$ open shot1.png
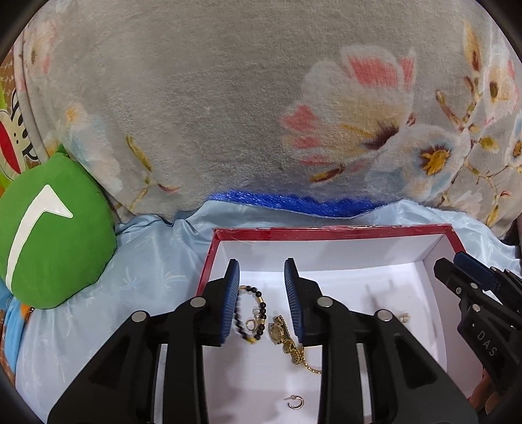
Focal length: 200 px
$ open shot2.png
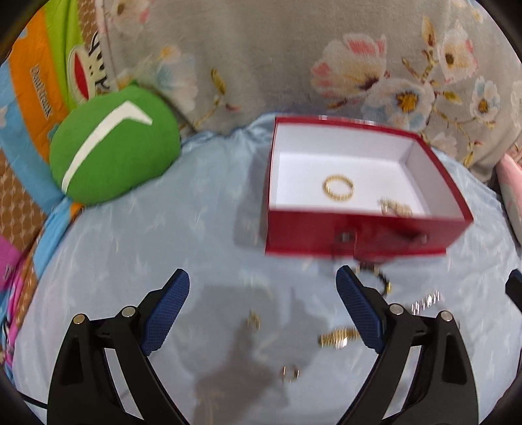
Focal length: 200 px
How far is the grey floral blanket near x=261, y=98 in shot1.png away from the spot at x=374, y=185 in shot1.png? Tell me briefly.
About 23.2 cm apart.
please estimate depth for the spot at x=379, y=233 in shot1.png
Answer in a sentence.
The depth is 20.6 cm.
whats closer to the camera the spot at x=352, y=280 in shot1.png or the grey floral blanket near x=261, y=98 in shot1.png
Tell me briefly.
Looks like the grey floral blanket near x=261, y=98 in shot1.png.
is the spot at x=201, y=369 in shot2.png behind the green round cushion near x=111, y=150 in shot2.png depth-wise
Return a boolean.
false
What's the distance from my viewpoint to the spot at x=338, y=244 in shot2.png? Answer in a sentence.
The spot at x=338, y=244 in shot2.png sits about 24.0 cm away.
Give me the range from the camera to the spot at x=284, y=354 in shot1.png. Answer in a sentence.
It's about 18.7 cm away.
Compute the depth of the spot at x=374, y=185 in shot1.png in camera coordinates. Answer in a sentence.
I'd estimate 30.1 cm.
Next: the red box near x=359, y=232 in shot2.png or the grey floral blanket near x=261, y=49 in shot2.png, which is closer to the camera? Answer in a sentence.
The red box is in front.
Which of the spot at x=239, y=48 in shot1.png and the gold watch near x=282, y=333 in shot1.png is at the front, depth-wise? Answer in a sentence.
It looks like the spot at x=239, y=48 in shot1.png is nearer.
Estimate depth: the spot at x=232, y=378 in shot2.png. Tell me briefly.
Looks like 15.3 cm.
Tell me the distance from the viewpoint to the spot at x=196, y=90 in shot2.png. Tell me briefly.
41.0 cm.
